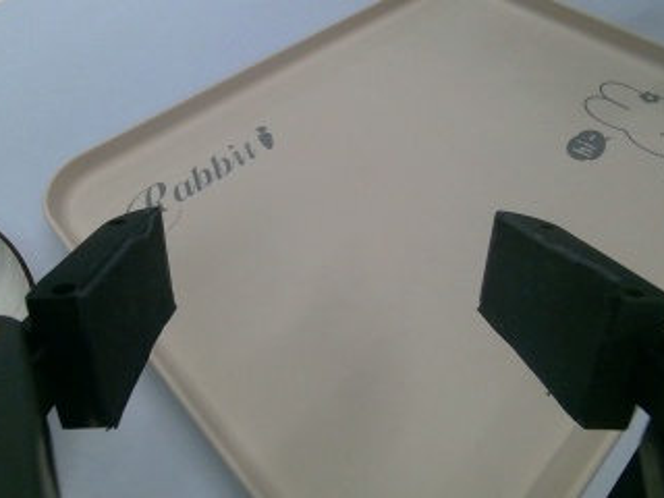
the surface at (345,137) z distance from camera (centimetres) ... 27.2
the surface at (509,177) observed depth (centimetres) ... 26.2
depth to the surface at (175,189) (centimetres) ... 24.0
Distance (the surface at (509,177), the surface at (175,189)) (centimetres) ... 18.7
